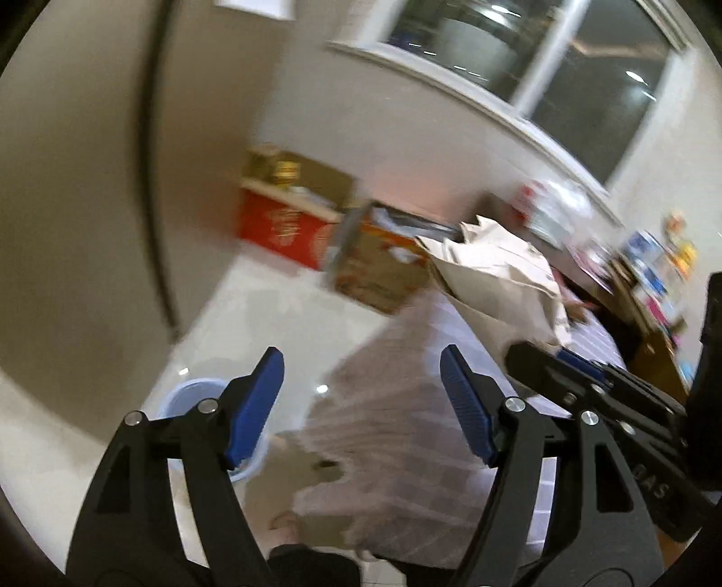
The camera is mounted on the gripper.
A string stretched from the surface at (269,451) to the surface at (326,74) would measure 1375 mm.
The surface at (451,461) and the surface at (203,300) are 968 mm apart.
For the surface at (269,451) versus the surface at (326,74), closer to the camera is the surface at (269,451).
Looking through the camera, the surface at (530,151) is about 927 mm away.
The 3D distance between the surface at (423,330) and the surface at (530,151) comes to 1083 mm.
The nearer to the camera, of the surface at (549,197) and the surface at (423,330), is the surface at (423,330).
